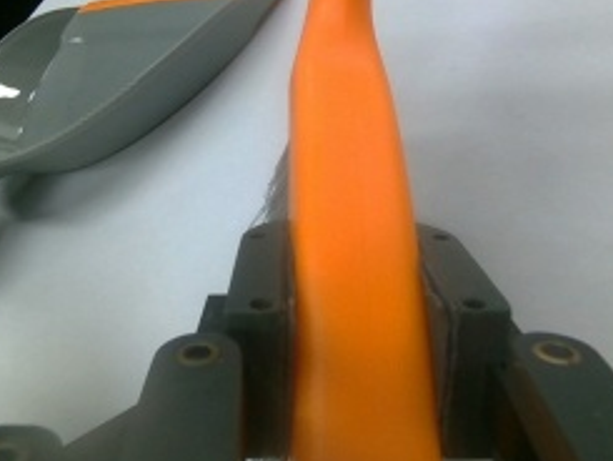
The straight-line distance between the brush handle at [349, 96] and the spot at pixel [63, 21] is 316 millimeters.
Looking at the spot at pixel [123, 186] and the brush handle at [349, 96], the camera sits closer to the brush handle at [349, 96].
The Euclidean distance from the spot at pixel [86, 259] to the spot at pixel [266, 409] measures 163 millimeters.
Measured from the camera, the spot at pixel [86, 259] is 216 millimeters away.
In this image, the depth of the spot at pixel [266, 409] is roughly 77 millimeters.
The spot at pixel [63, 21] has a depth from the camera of 345 millimeters.
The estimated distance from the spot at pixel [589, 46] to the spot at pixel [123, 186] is 180 millimeters.
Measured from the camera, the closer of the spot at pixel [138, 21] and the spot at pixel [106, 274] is the spot at pixel [106, 274].
